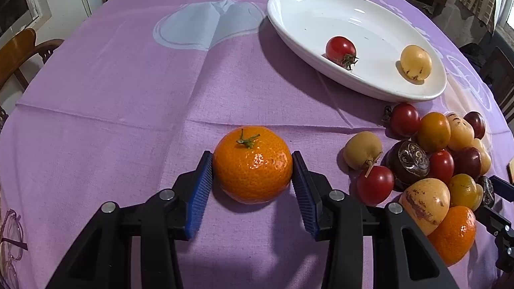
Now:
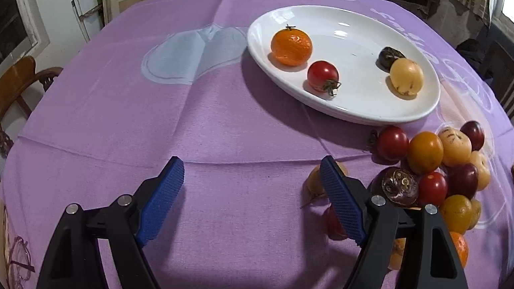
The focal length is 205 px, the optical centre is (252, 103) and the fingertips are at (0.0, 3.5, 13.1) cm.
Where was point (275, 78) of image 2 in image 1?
[297, 47]
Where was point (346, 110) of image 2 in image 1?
[367, 81]
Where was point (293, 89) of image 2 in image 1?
[317, 57]
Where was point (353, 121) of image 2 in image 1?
[370, 94]
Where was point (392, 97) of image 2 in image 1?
[403, 80]
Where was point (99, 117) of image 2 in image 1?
[107, 81]
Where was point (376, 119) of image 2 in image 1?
[392, 92]
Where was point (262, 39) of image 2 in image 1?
[281, 12]
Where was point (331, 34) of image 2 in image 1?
[345, 17]
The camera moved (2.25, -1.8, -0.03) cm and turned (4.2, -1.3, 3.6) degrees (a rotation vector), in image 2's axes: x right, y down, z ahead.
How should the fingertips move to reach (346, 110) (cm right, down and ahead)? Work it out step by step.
Same point in image 1: (367, 81)
Lens distortion: too large to triangulate
Depth by eye ≈ 14.4 cm
Right of the camera ≈ 7.1 cm
Down from the camera ≈ 0.5 cm
From the fingertips = (right, down, depth) - fingertips = (7.1, 0.5, 14.4) - (0.0, 3.5, 13.1) = (7.1, -3.0, 1.3) cm
Is that point where the fingertips would close? no
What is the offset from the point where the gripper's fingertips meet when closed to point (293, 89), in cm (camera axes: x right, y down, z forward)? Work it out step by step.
Same point in image 1: (317, 57)
Lens distortion: too large to triangulate
Depth by eye ≈ 16.2 cm
Right of the camera = (x - centre x) × depth / focal length = (293 - 252) × 16.2 / 205 = 3.2 cm
Down from the camera = (y - centre y) × depth / focal length = (89 - 103) × 16.2 / 205 = -1.1 cm
From the fingertips = (right, down, depth) - fingertips = (3.2, -1.1, 16.2) - (0.0, 3.5, 13.1) = (3.2, -4.6, 3.1) cm
Is that point where the fingertips would close? no
